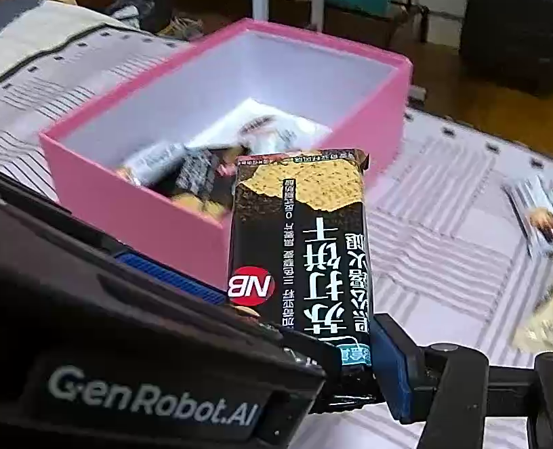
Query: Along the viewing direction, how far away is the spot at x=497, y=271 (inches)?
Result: 15.7 inches.
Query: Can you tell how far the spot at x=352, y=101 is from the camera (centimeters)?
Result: 53.2 centimeters.
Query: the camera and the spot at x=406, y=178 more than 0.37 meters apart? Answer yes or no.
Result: Yes.
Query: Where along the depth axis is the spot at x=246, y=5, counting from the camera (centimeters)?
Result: 182.3 centimeters.
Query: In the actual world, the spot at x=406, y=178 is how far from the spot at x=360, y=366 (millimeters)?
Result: 386 millimeters.
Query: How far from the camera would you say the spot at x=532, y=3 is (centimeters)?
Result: 130.4 centimeters.
